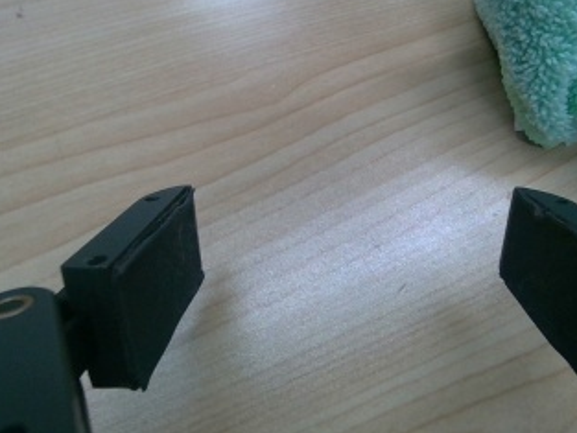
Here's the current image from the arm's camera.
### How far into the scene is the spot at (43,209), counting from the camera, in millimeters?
approximately 129 mm

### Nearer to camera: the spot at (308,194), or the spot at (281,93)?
the spot at (308,194)

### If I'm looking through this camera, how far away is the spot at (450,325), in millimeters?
approximately 107 mm

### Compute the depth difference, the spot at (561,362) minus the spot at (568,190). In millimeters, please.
approximately -24 mm

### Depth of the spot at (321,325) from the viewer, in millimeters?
approximately 109 mm

